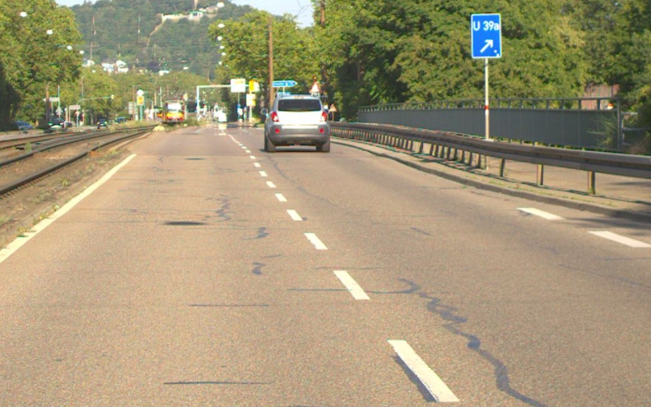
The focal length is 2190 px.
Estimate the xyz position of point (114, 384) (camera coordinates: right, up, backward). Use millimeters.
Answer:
(-1161, -990, -12082)

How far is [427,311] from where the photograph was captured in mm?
16349

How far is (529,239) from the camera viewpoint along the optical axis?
25.1 metres

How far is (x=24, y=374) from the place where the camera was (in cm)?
1240

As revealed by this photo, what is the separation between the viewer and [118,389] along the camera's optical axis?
461 inches

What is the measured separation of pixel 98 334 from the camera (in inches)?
574

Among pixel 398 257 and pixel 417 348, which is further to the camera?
pixel 398 257

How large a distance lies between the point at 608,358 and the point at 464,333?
5.47 ft

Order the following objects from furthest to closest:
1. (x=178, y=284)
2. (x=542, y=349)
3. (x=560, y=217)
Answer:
(x=560, y=217) → (x=178, y=284) → (x=542, y=349)

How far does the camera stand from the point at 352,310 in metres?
16.4

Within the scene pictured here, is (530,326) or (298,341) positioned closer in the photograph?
(298,341)

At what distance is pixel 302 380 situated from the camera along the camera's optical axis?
484 inches

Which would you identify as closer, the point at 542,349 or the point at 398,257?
the point at 542,349

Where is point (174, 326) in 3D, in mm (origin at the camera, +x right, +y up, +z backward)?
(-1045, -839, -15132)

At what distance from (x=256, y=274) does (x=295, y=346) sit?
570 cm

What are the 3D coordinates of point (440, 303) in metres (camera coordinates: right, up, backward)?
(0.89, -0.76, -17.04)

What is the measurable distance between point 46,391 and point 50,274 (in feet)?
25.8

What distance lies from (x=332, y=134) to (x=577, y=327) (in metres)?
47.7

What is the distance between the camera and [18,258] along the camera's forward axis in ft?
69.6

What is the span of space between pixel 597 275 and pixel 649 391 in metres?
7.83

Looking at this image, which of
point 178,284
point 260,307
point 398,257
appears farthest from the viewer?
point 398,257

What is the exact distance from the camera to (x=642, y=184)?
36.0 m

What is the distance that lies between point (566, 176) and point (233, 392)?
28.8 m
